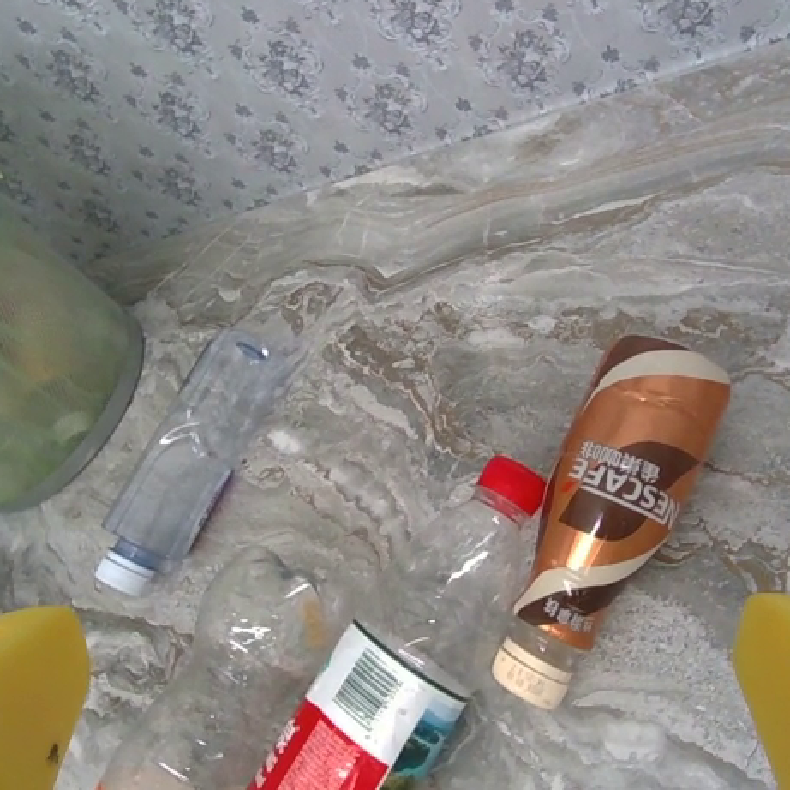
With left and right reversed by mistake, which of the crushed label-less bottle near (240, 664) or the brown-labelled bottle near (621, 482) would be picked as 'the one on the left'?
Answer:
The brown-labelled bottle
With the photo rotated by two full turns, is the crushed label-less bottle near (240, 664) to the left or right of the brown-labelled bottle near (621, 482)?
Answer:
Left
Looking from the bottom of the picture upward, is the brown-labelled bottle near (621, 482) seen later than the crushed label-less bottle near (240, 664)?
Answer:
Yes
